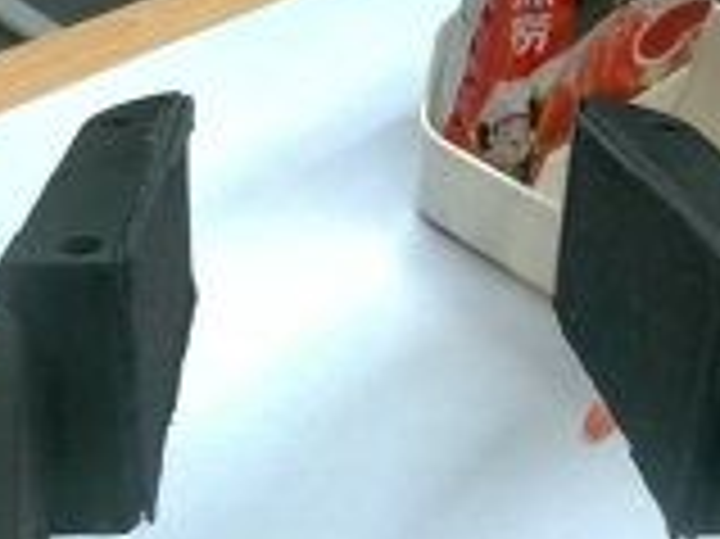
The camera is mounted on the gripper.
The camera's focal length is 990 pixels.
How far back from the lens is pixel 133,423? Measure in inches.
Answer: approx. 3.2 inches
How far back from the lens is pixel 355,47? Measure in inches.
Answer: approx. 22.2 inches
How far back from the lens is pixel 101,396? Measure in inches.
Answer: approx. 3.2 inches
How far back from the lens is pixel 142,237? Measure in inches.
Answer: approx. 3.3 inches
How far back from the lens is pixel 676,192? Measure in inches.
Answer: approx. 3.5 inches
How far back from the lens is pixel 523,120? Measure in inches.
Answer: approx. 16.0 inches
